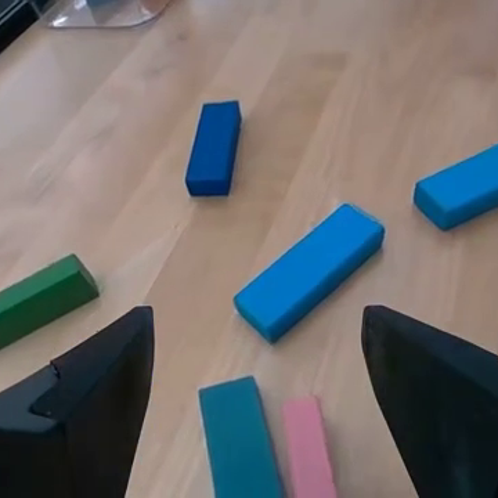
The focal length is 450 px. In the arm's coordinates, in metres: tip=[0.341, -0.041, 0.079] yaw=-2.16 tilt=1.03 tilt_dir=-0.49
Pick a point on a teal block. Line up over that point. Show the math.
Teal block: at (238, 435)
Going straight down, the gripper lands at: (273, 429)
Offset right in the image: about -0.013 m
Offset up in the image: about -0.002 m
Image right, in the arm's axes = (cos(yaw), sin(yaw)) = (cos(-2.16), sin(-2.16)) = (-0.556, -0.831)
Image up, in the arm's axes = (-sin(yaw), cos(yaw)) = (0.831, -0.556)
Move = offset right * image right + offset up * image up = -0.013 * (-0.556, -0.831) + (-0.002) * (0.831, -0.556) = (0.006, 0.012) m
New position = tip + move = (0.341, -0.041) + (0.006, 0.012) = (0.347, -0.029) m
Distance to move = sqrt(0.006^2 + 0.012^2) = 0.013 m
Lined up before moving (within 0.02 m)? 0.013 < 0.02, so yes
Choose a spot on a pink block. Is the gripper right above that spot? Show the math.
Pink block: at (307, 446)
Going straight down, the gripper lands at: (273, 429)
Offset right in the image: about 0.012 m
Offset up in the image: about -0.010 m
Image right, in the arm's axes = (cos(yaw), sin(yaw)) = (cos(-2.16), sin(-2.16)) = (-0.556, -0.831)
Image up, in the arm's axes = (-sin(yaw), cos(yaw)) = (0.831, -0.556)
Move = offset right * image right + offset up * image up = 0.012 * (-0.556, -0.831) + (-0.010) * (0.831, -0.556) = (-0.015, -0.004) m
New position = tip + move = (0.341, -0.041) + (-0.015, -0.004) = (0.326, -0.045) m
Distance to move = sqrt((-0.015)^2 + (-0.004)^2) = 0.016 m
Lined up (within 0.02 m)? 0.016 < 0.02, so yes
